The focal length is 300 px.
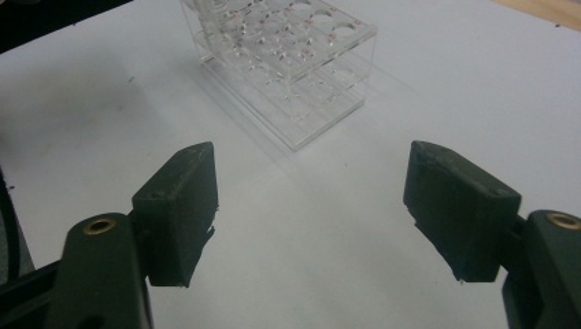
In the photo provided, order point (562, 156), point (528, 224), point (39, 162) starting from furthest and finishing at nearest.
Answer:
point (39, 162) > point (562, 156) > point (528, 224)

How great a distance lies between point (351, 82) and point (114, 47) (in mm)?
277

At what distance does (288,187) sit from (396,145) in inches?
3.63

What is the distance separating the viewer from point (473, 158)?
8.84 inches

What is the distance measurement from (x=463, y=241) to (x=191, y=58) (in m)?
0.312

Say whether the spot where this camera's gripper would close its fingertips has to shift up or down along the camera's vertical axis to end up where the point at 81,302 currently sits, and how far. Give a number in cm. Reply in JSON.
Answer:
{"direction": "down", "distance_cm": 1.6}

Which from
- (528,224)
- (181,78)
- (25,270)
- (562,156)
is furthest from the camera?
(181,78)

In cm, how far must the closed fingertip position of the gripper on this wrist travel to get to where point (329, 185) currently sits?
11.0

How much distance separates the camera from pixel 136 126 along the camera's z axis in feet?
0.869

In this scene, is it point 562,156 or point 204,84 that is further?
point 204,84

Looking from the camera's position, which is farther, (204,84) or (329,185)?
(204,84)

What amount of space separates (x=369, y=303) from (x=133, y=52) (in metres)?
0.337

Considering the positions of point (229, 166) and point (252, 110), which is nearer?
point (229, 166)

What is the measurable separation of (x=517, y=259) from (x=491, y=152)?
191 millimetres

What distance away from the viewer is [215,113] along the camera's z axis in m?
0.268

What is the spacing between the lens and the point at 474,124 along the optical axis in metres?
0.243

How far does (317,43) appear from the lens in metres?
0.203

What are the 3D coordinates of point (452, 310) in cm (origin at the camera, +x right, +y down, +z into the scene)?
(9.3, 8.3, 16.9)

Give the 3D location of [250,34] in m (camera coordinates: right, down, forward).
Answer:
(-0.029, -0.094, 0.215)

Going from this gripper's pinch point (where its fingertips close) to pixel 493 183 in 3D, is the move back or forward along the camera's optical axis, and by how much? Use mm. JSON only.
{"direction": "back", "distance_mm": 39}

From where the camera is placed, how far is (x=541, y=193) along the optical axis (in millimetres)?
205

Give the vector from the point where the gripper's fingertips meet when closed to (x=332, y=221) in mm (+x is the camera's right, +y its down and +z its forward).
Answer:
(20, 32, 92)

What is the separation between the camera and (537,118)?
0.242 m

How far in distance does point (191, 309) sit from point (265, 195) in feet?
0.283

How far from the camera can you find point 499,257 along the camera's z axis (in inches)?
2.88

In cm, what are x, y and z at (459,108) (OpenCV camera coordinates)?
(14.5, -4.7, 25.3)

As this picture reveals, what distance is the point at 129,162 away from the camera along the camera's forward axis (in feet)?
0.796
